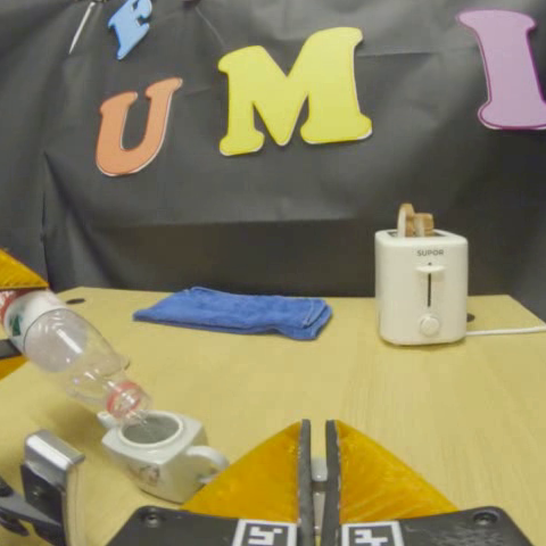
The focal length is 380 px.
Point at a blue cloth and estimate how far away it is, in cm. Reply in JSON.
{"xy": [212, 309], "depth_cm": 66.8}
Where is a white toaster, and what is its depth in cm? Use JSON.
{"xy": [419, 262], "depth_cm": 47.9}
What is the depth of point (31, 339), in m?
0.20
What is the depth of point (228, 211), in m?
0.84
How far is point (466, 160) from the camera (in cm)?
63.3
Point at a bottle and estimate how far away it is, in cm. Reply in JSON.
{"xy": [55, 338], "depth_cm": 19.7}
